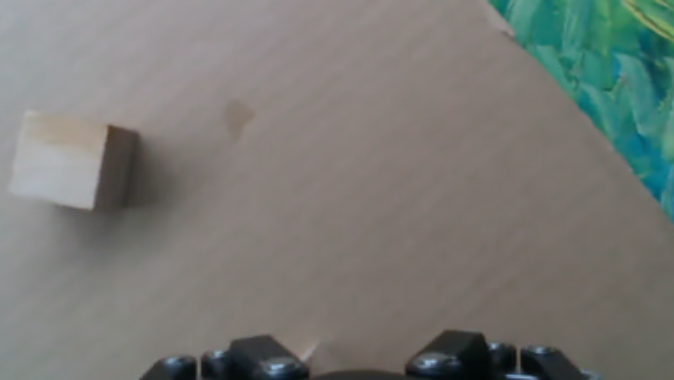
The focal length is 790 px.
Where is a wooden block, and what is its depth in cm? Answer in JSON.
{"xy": [73, 151], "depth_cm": 27.7}
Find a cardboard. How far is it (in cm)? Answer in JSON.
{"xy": [230, 7], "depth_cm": 31.2}
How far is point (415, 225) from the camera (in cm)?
30.1
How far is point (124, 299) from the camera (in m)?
0.302
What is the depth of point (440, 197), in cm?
30.2
